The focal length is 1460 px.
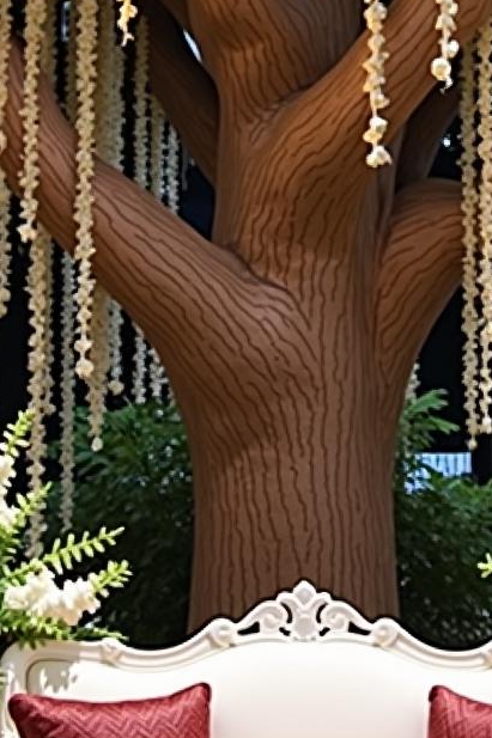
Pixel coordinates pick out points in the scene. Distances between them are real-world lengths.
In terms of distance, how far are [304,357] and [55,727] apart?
1.48 metres

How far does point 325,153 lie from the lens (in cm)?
377

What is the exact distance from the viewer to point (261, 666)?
2983 millimetres

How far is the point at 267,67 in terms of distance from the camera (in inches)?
158

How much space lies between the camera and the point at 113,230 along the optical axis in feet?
12.7

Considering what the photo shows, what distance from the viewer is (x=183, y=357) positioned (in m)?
3.88

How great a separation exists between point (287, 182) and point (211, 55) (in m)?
0.51

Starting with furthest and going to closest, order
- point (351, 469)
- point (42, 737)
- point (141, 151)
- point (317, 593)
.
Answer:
point (141, 151), point (351, 469), point (317, 593), point (42, 737)

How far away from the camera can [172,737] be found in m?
2.69

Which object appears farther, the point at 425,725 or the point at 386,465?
the point at 386,465

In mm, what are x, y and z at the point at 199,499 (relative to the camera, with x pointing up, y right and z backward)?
(-360, -129, -4024)

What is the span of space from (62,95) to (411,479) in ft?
5.88

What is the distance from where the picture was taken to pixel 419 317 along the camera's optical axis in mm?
4145

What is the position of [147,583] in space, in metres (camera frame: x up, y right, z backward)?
(-0.71, -0.32, -4.82)

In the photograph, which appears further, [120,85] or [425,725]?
[120,85]

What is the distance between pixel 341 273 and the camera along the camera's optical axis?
3.92 m

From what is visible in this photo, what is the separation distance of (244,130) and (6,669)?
1797mm

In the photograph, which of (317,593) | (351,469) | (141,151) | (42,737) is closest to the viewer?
(42,737)

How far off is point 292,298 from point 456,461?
785cm

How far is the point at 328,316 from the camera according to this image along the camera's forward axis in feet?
12.8

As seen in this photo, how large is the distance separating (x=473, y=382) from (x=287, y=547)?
2.45 ft

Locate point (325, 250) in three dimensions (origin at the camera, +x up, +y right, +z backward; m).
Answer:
(0.31, 0.21, -3.91)

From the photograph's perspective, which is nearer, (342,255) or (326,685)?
(326,685)
